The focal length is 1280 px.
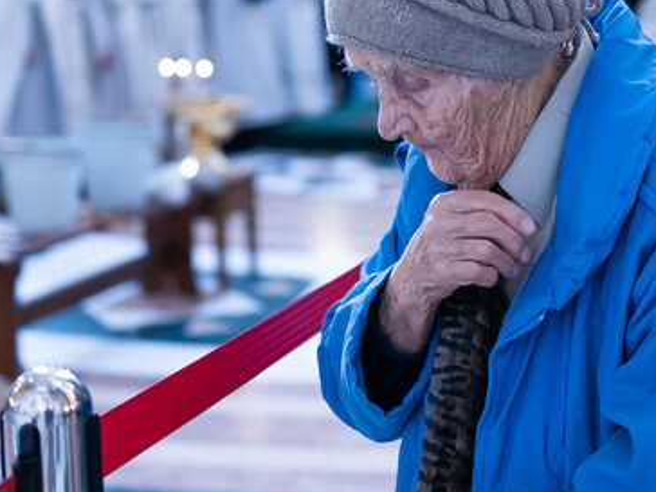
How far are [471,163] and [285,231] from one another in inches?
227

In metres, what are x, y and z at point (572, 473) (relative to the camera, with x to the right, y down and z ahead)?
(0.26, 0.24, 1.39)

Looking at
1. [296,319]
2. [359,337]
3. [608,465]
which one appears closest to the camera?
[608,465]

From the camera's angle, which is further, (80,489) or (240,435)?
(240,435)

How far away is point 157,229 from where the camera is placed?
5514mm

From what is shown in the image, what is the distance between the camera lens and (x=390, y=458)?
3834mm

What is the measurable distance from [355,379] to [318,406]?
2765 millimetres

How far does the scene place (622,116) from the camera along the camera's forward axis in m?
1.34

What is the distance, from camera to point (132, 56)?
8985 millimetres

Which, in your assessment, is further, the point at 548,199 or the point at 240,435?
the point at 240,435

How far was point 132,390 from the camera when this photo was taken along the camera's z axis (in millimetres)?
4346

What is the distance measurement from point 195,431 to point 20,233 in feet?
3.60

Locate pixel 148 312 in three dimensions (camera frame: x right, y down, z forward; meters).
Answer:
(-0.76, 0.28, 5.45)

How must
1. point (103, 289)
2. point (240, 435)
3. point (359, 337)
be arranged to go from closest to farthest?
1. point (359, 337)
2. point (240, 435)
3. point (103, 289)

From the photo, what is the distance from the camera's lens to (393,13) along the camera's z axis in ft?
4.37

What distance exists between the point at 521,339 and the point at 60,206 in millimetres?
3472

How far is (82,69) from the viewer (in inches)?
338

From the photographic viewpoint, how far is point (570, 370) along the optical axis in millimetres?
1366

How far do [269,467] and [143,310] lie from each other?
1902 millimetres

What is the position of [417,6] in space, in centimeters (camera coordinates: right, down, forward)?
(9, -25, 132)

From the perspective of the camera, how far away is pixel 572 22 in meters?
1.34

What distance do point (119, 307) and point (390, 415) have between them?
411cm
